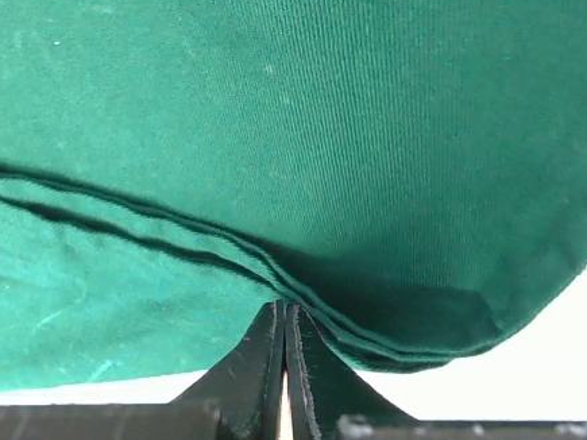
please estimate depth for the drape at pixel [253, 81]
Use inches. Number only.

4.5

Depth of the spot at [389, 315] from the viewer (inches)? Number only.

5.6

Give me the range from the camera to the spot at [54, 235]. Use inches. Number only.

6.3

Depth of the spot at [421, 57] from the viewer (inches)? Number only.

4.1

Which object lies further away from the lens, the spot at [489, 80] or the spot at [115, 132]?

spot at [115, 132]

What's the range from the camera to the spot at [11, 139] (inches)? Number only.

5.7

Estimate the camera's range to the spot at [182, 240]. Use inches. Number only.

5.9

